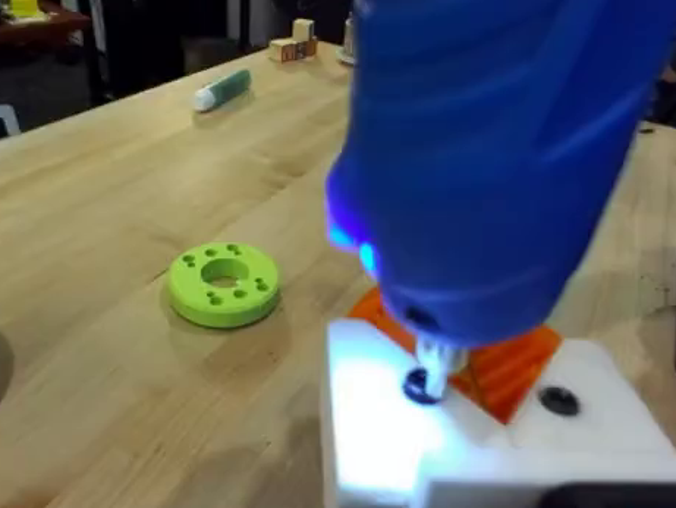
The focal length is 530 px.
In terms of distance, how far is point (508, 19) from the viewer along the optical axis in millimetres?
81

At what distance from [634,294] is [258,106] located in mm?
523

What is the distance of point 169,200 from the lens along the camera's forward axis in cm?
53.2

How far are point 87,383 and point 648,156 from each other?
0.758 meters

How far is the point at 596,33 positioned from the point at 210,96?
0.692 meters

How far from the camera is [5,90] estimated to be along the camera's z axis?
9.566 ft

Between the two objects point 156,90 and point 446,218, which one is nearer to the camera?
point 446,218

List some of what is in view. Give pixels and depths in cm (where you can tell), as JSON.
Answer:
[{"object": "green disc", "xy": [226, 284], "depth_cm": 43.0}, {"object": "white holder", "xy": [483, 435]}, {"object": "marker", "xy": [222, 88], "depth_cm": 74.1}]

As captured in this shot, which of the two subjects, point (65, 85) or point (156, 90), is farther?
point (65, 85)

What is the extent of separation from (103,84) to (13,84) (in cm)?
61.7

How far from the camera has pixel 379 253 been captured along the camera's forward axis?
117mm

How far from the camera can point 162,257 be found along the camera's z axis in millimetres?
455

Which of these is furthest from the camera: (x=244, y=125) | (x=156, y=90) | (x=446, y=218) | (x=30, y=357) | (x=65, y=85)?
(x=65, y=85)

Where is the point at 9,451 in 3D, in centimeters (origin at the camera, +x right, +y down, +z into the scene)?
(-18.9, 11.4, 29.5)

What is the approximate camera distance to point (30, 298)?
1.295ft

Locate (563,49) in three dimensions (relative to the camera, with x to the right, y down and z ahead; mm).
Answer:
(33, -30, 81)

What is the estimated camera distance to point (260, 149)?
2.130ft

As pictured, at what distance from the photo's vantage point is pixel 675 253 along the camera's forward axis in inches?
22.02
